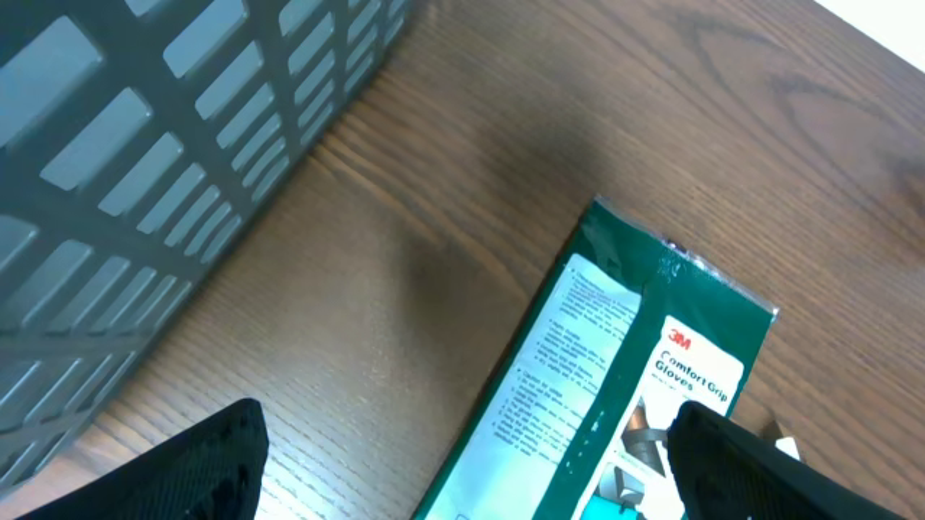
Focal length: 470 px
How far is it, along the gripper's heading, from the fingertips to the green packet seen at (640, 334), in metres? about 0.162 metres
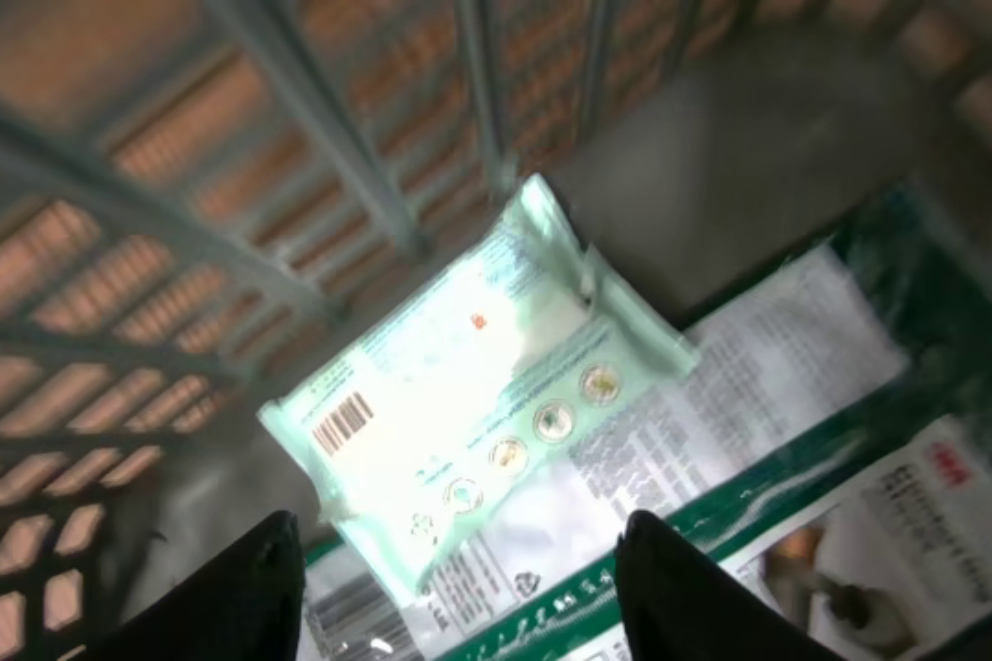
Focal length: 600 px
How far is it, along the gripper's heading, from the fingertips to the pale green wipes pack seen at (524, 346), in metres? about 0.104 metres
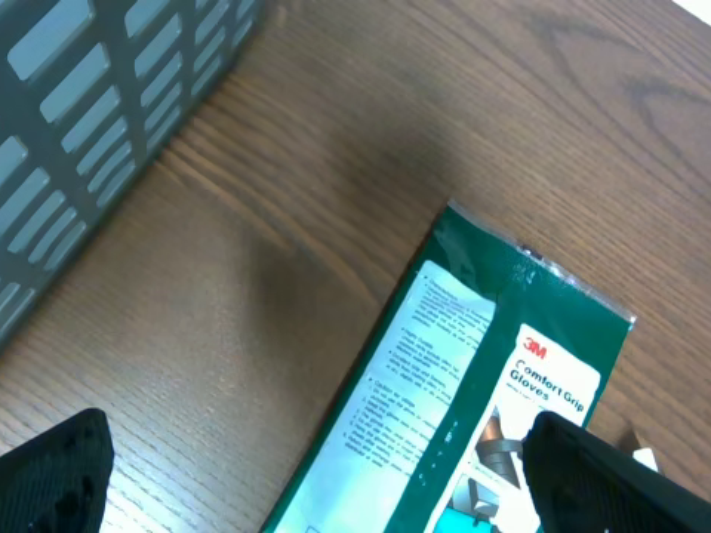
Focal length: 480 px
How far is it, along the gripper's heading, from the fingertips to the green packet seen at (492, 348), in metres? about 0.159 metres
